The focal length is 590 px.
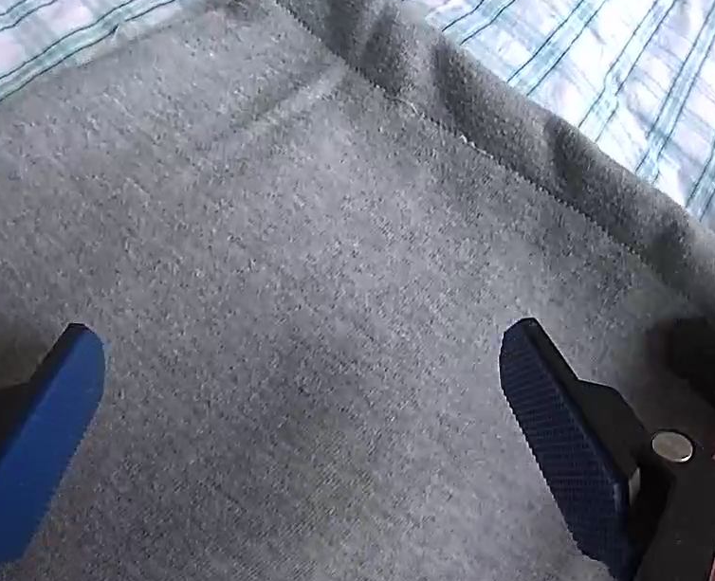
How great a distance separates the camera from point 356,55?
0.196 meters

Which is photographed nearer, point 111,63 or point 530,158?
point 111,63

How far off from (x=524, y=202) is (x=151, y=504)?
0.149 metres

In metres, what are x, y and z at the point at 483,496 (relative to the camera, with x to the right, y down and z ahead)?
(0.036, 0.060, 0.159)

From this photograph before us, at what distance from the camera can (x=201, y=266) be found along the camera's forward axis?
15.6 centimetres

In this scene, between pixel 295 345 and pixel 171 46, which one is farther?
pixel 171 46

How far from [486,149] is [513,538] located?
128mm

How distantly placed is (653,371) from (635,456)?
0.392ft

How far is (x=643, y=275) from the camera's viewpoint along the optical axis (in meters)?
0.192

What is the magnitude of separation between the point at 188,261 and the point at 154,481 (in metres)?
0.061

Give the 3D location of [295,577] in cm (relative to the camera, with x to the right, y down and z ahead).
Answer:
(-1.4, 7.4, 13.6)

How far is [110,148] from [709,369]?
201 mm

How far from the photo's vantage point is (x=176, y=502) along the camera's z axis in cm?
13.2

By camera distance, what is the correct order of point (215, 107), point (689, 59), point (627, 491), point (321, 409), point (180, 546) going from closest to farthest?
1. point (627, 491)
2. point (180, 546)
3. point (321, 409)
4. point (215, 107)
5. point (689, 59)

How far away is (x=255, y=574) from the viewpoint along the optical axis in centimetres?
13.3

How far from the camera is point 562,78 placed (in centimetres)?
23.5

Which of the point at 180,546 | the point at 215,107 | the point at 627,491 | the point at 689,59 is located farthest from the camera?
the point at 689,59

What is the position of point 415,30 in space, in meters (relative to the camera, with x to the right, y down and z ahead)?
(0.023, -0.093, 0.196)

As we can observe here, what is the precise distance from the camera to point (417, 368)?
0.167 meters

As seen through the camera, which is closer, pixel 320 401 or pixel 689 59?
pixel 320 401

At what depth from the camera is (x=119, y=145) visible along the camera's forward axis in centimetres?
16.0

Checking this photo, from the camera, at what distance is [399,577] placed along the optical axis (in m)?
0.144

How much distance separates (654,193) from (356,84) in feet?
0.377
